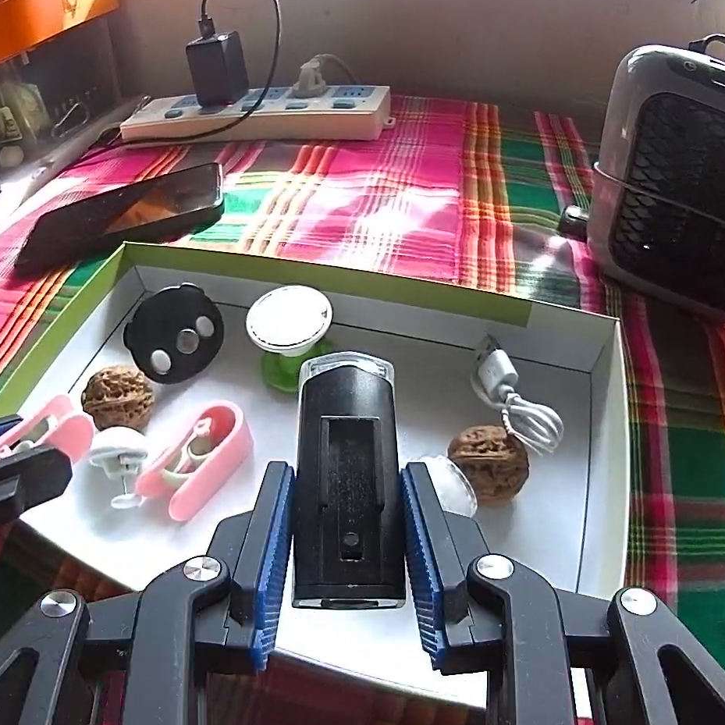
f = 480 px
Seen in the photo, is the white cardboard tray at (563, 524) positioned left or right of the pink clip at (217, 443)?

right

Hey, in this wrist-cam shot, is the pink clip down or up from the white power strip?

down

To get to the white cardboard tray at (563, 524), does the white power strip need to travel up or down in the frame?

down

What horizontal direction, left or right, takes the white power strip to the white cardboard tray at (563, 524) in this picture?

right

